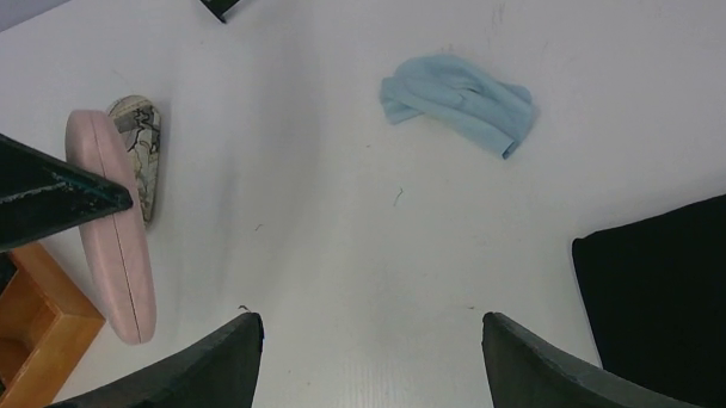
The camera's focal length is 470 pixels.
Q1. Exercise: find the lateral displacement from the fingertips to the light-blue cloth at pixel (444, 87). (Unit: cm) Tell me briefly.
A1. Estimate: 5.9 centimetres to the right.

Q2. Is the pink case at pixel (116, 248) left or right of the robot hand? Tell me briefly.
A2. Going by the photo, left.

Q3. Along the approach axis only, how far from the fingertips to the pink case at pixel (116, 248) in cm? Tell me briefly.
A3. 11.1 centimetres or so.

